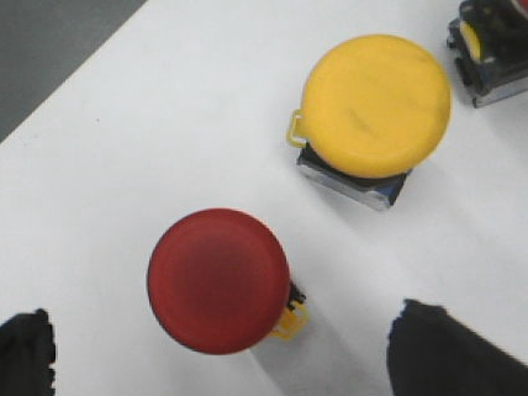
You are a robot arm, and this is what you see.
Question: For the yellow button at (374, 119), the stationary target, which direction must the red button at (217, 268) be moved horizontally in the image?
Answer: right

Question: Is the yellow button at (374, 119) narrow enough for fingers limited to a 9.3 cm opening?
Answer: Yes

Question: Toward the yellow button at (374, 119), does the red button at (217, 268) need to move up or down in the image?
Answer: up

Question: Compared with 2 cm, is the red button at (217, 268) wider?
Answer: Yes

